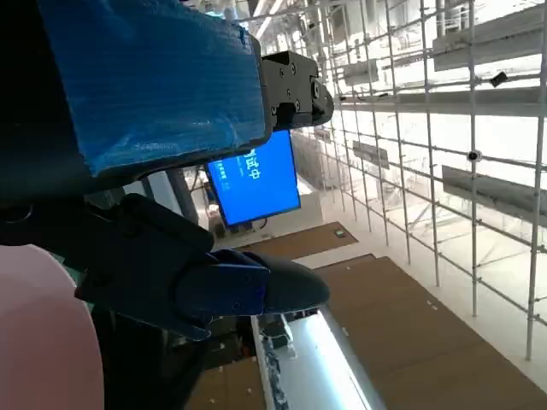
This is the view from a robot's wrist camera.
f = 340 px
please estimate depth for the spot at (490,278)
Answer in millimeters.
2853
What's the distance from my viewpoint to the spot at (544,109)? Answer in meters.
2.027
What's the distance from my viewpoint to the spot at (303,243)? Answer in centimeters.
426.5
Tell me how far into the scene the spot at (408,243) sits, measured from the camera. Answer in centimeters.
373.7
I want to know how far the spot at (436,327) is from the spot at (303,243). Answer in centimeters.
196.6
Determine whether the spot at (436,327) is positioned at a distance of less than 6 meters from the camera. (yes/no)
yes
